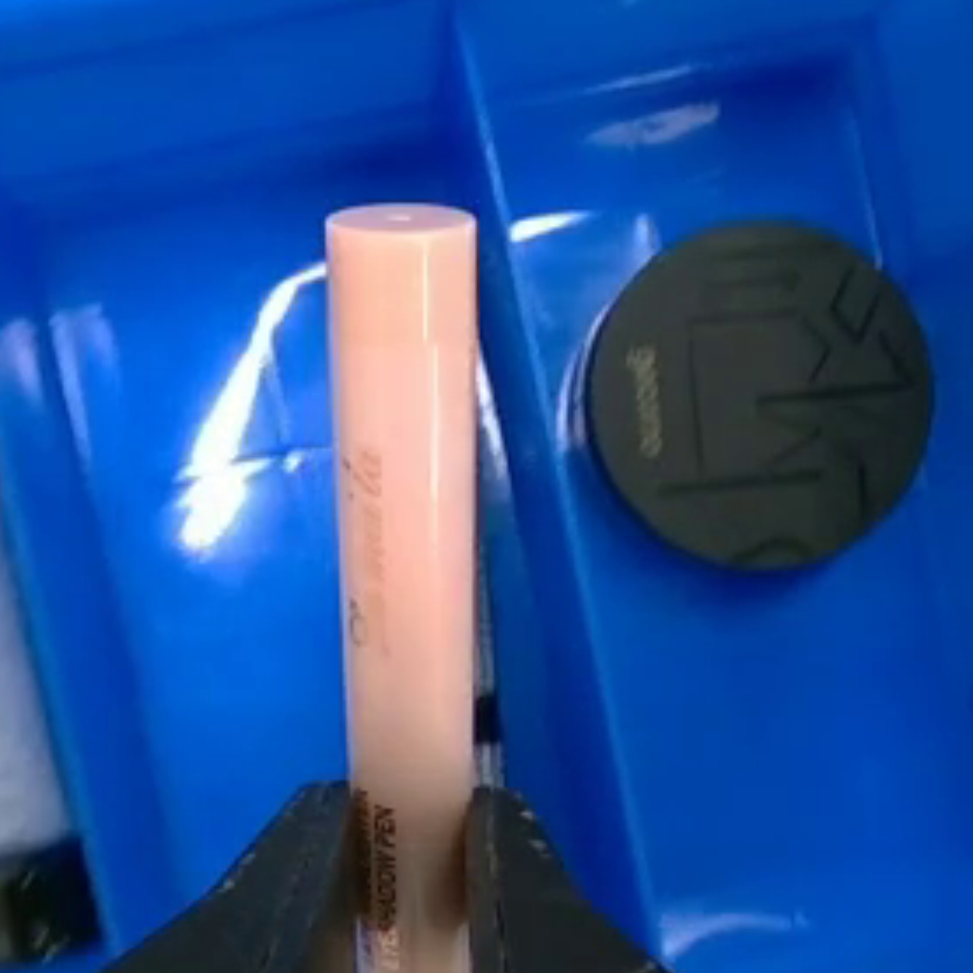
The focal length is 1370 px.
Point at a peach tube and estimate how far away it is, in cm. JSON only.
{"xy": [400, 260], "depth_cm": 11.3}
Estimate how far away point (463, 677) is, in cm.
13.4
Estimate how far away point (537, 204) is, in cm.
26.3
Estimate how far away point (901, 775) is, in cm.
27.4
